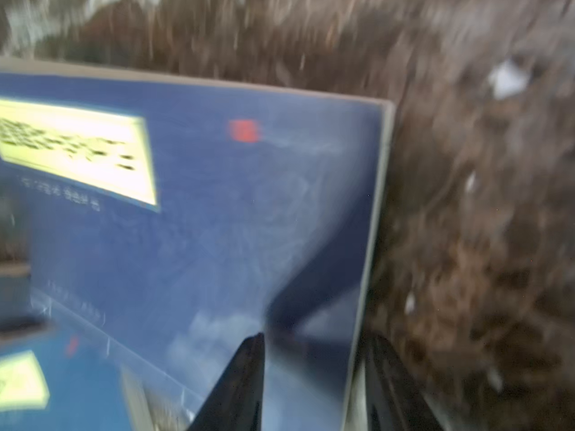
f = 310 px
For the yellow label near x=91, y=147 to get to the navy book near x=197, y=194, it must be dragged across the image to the right.
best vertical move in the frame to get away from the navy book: down
